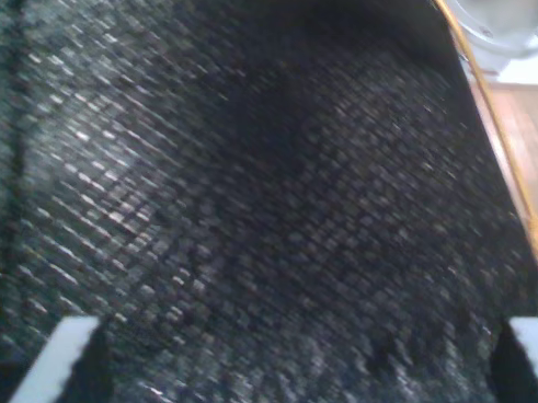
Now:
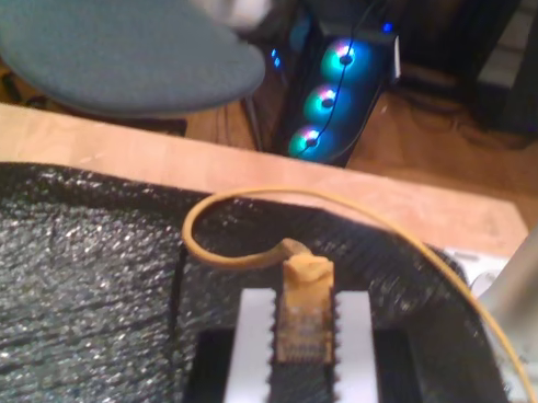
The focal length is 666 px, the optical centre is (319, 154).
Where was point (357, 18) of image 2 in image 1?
out of view
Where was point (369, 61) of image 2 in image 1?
out of view
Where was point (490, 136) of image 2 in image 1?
out of view
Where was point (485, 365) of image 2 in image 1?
[434, 25]
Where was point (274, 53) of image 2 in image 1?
out of view
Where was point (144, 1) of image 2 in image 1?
out of view
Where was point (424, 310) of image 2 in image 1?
out of view
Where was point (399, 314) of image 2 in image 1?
out of view
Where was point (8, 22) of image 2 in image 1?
out of view
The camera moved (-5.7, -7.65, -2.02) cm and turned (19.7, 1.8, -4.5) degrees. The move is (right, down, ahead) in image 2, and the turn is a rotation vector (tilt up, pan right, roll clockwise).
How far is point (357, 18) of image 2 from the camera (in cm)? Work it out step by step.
In image 1: out of view, so can't triangulate
Depth by eye ≈ 182.8 cm
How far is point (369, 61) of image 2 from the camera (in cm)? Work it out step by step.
In image 1: out of view, so can't triangulate
Depth by eye ≈ 174.2 cm
